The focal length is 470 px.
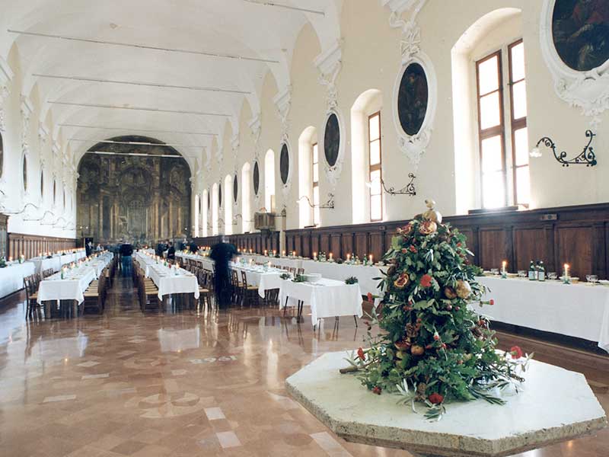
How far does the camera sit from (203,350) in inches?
242

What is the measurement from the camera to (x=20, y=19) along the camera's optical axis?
13578 mm

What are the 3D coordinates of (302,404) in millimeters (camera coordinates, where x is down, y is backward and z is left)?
(762, -2039, 8)

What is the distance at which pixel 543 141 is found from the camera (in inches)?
268

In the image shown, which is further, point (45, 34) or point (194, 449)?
point (45, 34)

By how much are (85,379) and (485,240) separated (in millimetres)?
6225

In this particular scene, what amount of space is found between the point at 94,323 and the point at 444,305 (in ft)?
25.6

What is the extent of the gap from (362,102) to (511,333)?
749 cm

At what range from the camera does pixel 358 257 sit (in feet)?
38.8

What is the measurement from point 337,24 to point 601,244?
9.45 meters

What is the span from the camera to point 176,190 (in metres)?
37.2

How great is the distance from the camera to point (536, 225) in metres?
6.89

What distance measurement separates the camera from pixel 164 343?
6598 millimetres

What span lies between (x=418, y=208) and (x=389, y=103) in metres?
2.60

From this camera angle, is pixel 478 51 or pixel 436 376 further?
pixel 478 51

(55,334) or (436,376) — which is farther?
(55,334)

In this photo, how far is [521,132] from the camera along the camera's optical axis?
8047 mm

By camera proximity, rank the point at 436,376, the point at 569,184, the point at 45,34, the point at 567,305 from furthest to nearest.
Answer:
the point at 45,34
the point at 569,184
the point at 567,305
the point at 436,376

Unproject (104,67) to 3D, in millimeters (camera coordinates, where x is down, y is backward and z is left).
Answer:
(-6907, -20141, 8573)

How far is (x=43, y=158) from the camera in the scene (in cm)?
2144

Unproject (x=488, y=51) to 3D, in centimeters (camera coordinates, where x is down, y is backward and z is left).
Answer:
(-320, -848, -332)

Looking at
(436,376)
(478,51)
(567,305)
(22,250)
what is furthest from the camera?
(22,250)

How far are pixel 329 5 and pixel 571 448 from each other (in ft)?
40.9
